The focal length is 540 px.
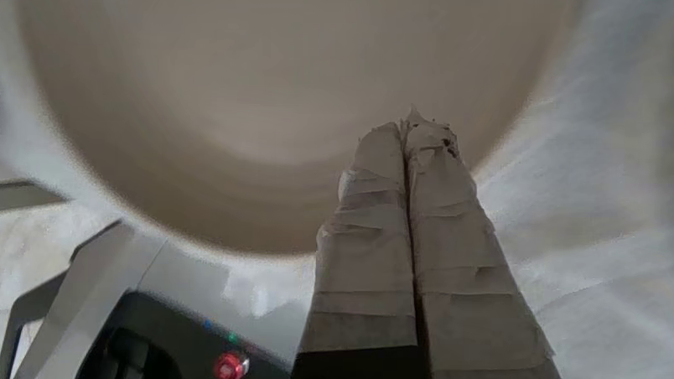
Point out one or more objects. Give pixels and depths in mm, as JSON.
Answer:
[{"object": "plate", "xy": [289, 30], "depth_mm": 183}]

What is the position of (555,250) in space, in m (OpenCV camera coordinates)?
(0.074, 0.020, 0.180)

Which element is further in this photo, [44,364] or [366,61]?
[44,364]

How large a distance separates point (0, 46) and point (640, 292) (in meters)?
0.26

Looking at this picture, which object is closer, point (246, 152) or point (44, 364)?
point (246, 152)

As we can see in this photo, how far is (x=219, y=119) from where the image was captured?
19.6 centimetres

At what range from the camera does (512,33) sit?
15.1 cm

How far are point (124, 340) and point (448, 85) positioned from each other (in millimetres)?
539

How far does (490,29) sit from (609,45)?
0.03 m

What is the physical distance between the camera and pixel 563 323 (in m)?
0.18

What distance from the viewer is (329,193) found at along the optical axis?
186 millimetres

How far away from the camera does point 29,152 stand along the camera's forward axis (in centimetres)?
26.4

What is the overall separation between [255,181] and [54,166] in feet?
0.41

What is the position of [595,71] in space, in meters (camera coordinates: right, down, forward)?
(0.075, -0.034, 0.151)

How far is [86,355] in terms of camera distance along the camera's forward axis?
597 millimetres

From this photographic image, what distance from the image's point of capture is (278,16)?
183mm

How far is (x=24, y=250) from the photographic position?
97.4 cm
